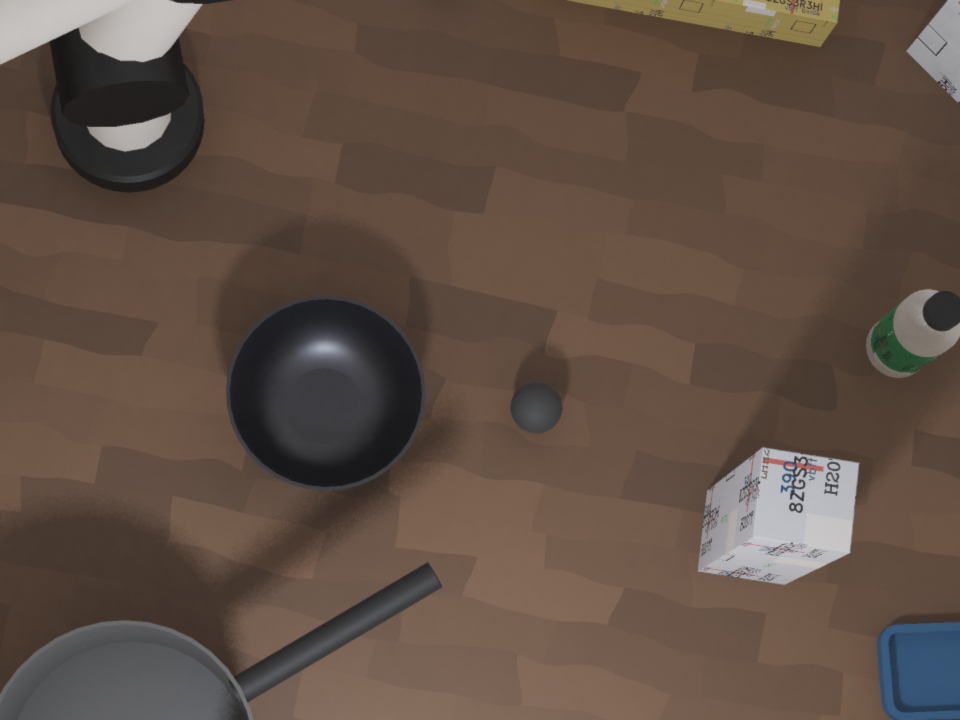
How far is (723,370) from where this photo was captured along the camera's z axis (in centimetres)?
179.0

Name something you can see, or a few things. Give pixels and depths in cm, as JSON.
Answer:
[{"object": "bowl", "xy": [325, 393], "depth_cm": 174.7}, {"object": "bottle", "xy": [914, 333], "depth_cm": 170.4}]

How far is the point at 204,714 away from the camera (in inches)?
66.19

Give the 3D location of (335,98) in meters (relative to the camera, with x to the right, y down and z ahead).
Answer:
(-0.123, -0.222, 1.808)

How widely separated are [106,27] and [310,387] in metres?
0.37

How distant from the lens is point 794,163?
1.84m

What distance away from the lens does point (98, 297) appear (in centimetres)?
175.0

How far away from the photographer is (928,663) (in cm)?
174.9

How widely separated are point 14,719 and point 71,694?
0.159 feet

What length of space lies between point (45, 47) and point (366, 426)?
421 millimetres

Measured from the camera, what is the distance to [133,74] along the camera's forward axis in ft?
5.08

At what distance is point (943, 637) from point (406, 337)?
19.97 inches

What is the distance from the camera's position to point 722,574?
1748mm

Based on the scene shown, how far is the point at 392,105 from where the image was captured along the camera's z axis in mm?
1812

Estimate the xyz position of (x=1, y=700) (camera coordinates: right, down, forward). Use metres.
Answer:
(-0.350, 0.249, 1.560)
